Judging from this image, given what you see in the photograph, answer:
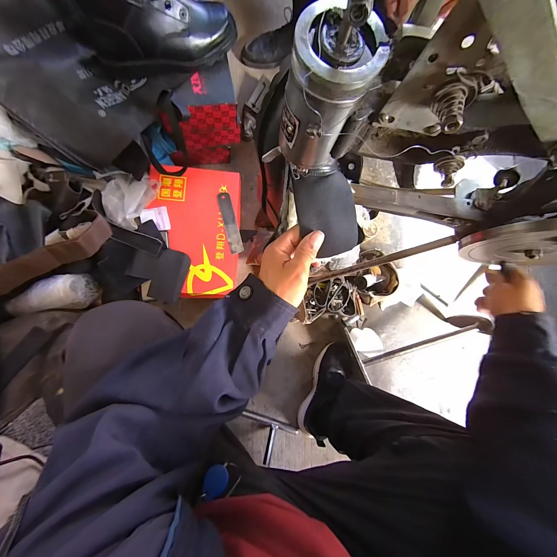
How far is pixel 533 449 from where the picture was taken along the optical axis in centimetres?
27.0

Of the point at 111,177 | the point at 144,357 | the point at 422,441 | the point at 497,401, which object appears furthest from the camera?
the point at 111,177

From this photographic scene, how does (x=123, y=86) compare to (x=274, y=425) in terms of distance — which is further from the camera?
(x=274, y=425)

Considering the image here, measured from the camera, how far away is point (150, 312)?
320 mm

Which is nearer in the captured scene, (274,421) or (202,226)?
(202,226)

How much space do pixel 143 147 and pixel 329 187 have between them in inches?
16.99

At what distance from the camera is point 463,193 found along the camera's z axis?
0.42m

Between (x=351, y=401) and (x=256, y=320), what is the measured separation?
17.38 inches

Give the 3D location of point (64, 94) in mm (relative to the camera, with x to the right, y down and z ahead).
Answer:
(-374, -323, 434)

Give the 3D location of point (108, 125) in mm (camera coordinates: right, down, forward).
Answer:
(-326, -293, 474)

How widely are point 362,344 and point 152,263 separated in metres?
0.61

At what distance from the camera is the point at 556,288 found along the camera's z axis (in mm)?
930

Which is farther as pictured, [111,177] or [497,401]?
[111,177]

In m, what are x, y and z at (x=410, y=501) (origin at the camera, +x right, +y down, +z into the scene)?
(0.173, 0.293, 0.325)

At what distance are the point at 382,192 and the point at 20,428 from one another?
668mm

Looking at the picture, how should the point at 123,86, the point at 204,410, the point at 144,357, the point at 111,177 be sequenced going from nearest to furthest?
the point at 204,410 → the point at 144,357 → the point at 123,86 → the point at 111,177

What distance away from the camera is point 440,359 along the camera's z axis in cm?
79.6

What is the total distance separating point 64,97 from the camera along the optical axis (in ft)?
1.42

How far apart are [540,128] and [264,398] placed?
0.73 metres

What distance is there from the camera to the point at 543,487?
0.25 metres

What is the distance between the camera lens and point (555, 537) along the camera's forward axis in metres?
0.22

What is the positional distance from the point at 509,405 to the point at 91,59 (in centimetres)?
88.7

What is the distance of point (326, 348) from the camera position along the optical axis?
0.75 metres
